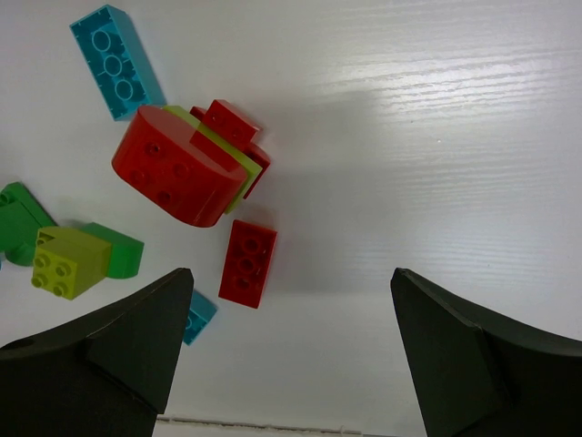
Query: Along the camera's left-right direction, which way would the yellow-green brick at (251,167) have to move to get farther from the cyan lego at (105,35): right or left?
Result: right
Query: Would a person facing the camera need to reach to their left to get the green lego at (23,216)?
Result: no
Query: If this camera image were flipped horizontally twice, which side of the cyan lego at (105,35) would the yellow-green brick at (251,167) be on: left or right?
Result: right
